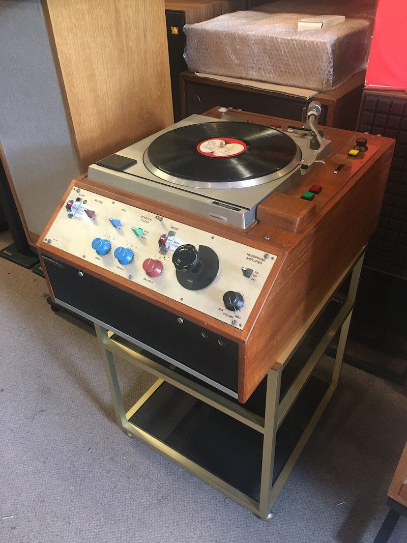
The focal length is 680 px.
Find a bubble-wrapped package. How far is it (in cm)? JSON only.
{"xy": [278, 49], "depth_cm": 180.9}
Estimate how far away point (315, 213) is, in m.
1.276
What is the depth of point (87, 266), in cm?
135.7
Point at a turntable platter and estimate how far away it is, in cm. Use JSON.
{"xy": [222, 155], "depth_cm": 138.1}
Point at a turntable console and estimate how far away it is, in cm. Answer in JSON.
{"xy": [217, 239], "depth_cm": 125.1}
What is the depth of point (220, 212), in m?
1.262
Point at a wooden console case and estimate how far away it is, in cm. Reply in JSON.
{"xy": [282, 236], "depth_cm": 122.9}
